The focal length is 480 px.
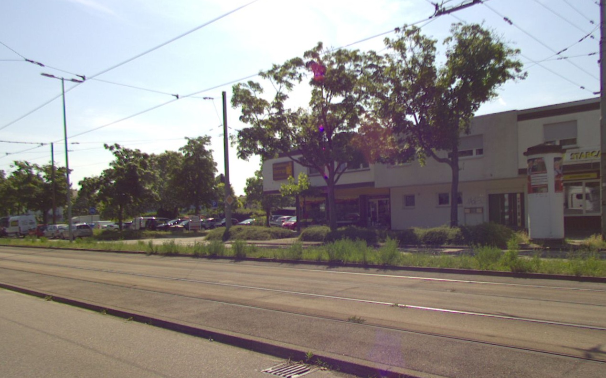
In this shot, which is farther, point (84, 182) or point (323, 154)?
point (84, 182)

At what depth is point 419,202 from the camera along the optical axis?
110 feet

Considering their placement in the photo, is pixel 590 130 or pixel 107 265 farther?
pixel 590 130

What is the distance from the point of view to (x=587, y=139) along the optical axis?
966 inches

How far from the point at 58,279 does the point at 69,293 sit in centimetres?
386

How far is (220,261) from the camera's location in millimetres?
16856

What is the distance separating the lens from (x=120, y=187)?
4682 centimetres

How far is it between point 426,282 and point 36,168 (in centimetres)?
6387

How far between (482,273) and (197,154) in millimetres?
40740

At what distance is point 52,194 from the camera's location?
58639mm

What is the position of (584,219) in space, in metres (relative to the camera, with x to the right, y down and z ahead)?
(15.94, 1.68, 26.18)

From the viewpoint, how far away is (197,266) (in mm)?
15787

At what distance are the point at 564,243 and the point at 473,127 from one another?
11.2 metres

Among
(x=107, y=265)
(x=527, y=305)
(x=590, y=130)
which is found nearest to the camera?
(x=527, y=305)

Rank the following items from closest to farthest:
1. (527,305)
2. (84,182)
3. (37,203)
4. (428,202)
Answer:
1. (527,305)
2. (428,202)
3. (84,182)
4. (37,203)

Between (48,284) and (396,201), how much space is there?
2606 centimetres

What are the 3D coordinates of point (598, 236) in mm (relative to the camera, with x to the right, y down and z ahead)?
(14237, 2196, 22231)

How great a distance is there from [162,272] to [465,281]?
889cm

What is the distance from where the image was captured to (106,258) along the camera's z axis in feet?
71.0

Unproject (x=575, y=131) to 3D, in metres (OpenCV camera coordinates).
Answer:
(14.55, -2.97, 25.02)

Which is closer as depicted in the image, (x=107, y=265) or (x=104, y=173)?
(x=107, y=265)

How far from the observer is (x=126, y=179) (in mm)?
44479

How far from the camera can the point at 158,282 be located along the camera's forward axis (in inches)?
472
